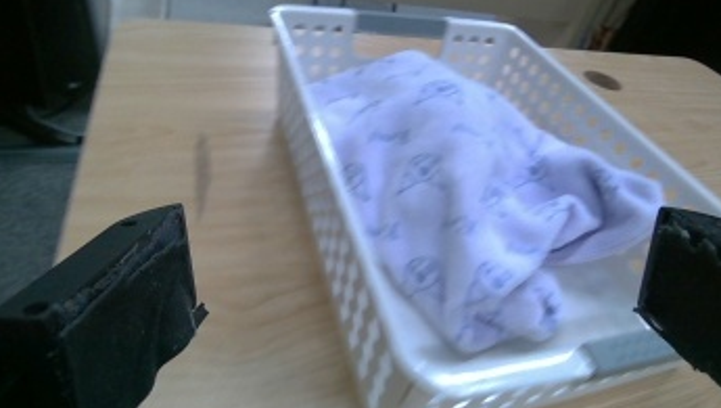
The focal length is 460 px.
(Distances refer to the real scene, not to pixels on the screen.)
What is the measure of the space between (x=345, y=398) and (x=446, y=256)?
0.085 metres

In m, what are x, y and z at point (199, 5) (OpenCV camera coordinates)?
(-0.456, -0.563, 1.303)

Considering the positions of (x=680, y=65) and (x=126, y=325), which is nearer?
(x=126, y=325)

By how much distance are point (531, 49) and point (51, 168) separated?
116.5 cm

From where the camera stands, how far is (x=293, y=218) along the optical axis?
288 mm

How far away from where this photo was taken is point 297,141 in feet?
0.926

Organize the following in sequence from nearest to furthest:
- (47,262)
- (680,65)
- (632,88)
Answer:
(632,88), (680,65), (47,262)

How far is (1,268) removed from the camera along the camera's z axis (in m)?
0.900

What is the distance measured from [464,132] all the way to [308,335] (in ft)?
0.460

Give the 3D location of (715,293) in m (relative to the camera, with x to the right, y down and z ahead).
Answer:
(0.057, 0.014, 0.070)

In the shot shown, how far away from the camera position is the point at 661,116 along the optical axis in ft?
1.681

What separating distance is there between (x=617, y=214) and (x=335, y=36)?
0.757ft

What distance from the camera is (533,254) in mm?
238

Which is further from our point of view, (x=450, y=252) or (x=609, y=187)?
(x=609, y=187)

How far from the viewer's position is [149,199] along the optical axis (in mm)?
278

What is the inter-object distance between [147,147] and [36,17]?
0.999 m

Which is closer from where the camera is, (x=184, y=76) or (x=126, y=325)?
(x=126, y=325)

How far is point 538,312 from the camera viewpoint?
22.8cm

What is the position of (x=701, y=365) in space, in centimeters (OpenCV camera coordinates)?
(5.8, 2.7, 7.4)

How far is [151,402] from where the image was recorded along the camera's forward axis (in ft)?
0.634

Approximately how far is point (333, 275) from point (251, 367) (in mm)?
59

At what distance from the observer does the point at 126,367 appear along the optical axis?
6.7cm

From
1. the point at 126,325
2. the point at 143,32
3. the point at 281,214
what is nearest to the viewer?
the point at 126,325
